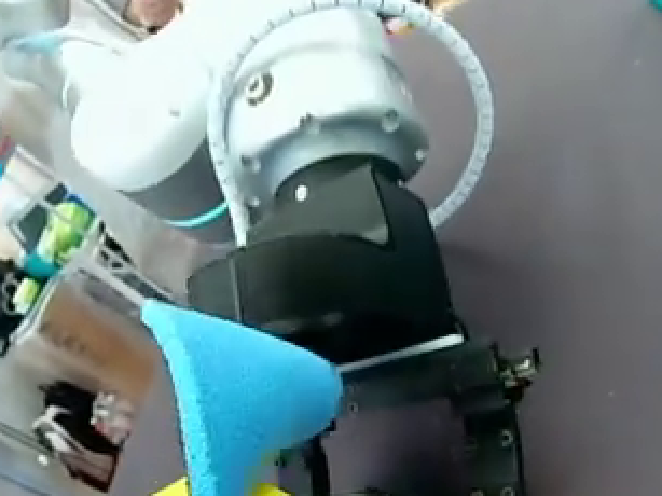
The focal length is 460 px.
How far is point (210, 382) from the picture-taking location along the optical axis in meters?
0.08

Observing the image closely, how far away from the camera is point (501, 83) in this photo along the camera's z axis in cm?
40.0

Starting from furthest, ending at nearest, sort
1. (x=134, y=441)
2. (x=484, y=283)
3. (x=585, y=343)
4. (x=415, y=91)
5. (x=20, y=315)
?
1. (x=20, y=315)
2. (x=415, y=91)
3. (x=134, y=441)
4. (x=484, y=283)
5. (x=585, y=343)

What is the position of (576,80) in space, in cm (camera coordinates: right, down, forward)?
(21.7, -14.5, 33.0)

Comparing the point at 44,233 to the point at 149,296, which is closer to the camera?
the point at 44,233

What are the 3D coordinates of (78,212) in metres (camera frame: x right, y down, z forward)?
(-1.130, -0.189, 1.835)

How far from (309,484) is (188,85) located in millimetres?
221

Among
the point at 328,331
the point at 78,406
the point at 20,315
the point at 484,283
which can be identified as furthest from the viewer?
the point at 78,406

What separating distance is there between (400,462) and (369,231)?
0.502ft

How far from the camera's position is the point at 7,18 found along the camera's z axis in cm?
38.2

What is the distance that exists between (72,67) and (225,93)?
310 mm

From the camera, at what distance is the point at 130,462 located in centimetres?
40.6

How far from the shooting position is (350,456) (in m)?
0.26

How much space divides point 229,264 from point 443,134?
33.8 centimetres

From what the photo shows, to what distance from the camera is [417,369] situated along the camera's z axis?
0.525ft

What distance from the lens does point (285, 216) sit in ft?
0.60

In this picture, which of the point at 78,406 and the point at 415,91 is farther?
the point at 78,406

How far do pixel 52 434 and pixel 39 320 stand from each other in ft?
1.90

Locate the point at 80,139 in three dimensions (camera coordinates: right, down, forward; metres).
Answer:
(-0.160, -0.077, 0.261)

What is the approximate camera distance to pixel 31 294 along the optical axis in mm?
1739

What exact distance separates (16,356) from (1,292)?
0.33 metres

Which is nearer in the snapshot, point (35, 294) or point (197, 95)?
point (197, 95)

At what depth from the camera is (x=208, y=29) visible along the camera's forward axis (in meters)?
0.24
